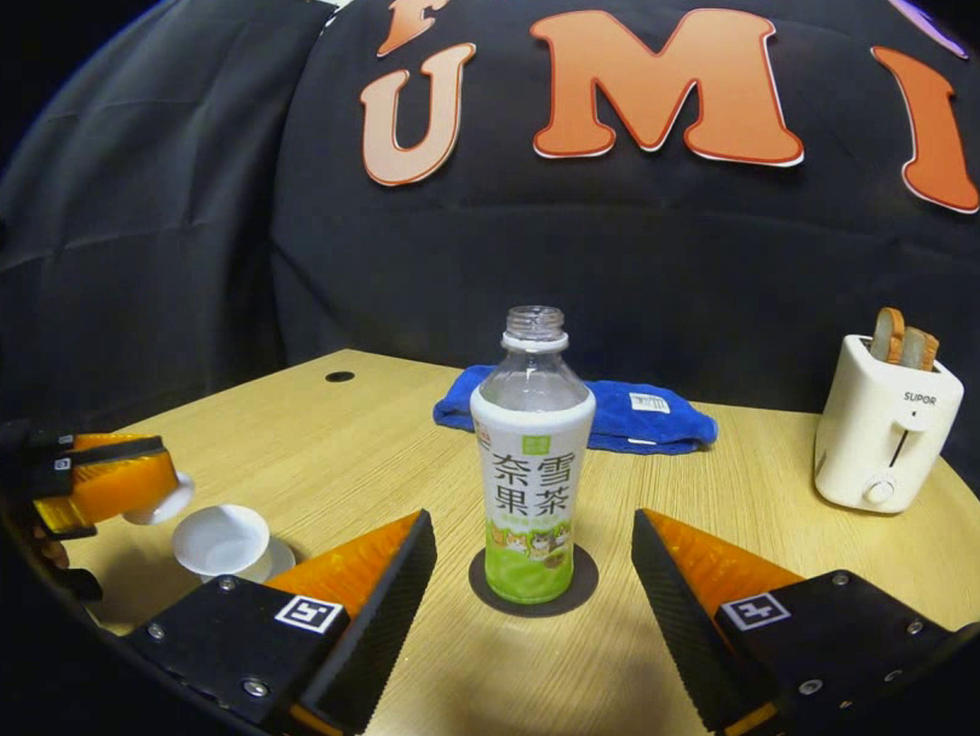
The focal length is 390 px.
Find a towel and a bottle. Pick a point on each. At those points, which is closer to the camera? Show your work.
Towel: pixel (647, 422), depth ≈ 38.0 cm
Bottle: pixel (533, 400), depth ≈ 14.8 cm
Depths: 14.8 < 38.0
Closer to the camera: bottle
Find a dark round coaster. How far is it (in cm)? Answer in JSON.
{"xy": [582, 586], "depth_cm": 20.5}
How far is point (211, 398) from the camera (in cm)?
49.0
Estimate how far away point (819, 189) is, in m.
0.294
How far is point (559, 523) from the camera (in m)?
0.171
